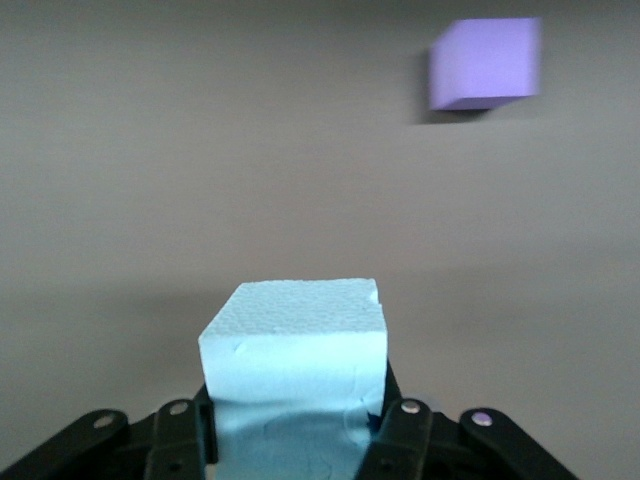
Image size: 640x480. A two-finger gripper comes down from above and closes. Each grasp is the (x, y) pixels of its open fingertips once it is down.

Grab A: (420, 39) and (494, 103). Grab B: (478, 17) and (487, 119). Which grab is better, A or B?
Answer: B

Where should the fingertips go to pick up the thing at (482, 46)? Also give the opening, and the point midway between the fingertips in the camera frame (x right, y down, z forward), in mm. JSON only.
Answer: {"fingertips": [[474, 16], [477, 121]], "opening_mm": 89, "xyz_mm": [134, -151, 337]}

